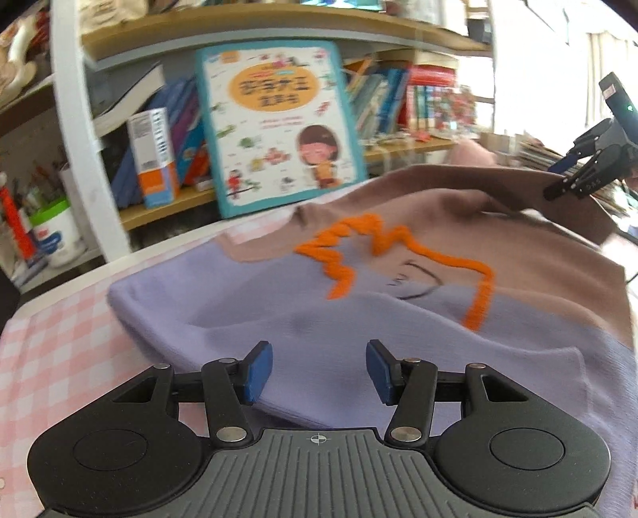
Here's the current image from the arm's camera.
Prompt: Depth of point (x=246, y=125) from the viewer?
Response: 15.5in

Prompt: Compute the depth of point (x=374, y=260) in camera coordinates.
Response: 11.1in

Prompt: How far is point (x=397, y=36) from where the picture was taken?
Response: 20.2in

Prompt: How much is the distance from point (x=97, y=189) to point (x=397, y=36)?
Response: 26.9in

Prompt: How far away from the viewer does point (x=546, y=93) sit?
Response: 19.6in

